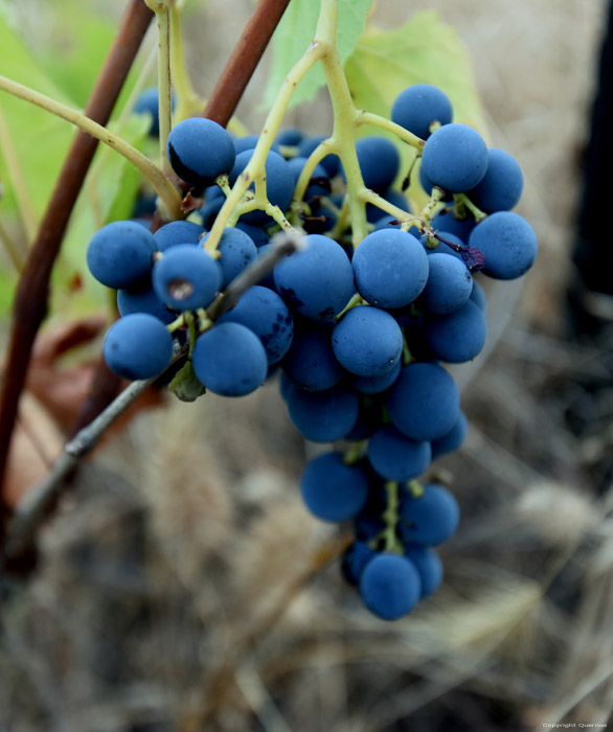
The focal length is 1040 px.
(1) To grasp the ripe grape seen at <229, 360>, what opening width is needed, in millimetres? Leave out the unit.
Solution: 14
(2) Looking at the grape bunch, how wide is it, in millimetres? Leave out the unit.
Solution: 88
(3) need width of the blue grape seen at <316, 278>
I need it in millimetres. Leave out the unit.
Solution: 15
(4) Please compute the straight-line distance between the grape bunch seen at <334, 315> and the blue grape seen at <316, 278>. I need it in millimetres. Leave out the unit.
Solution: 10
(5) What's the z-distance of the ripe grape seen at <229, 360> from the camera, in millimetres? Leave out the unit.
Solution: 184
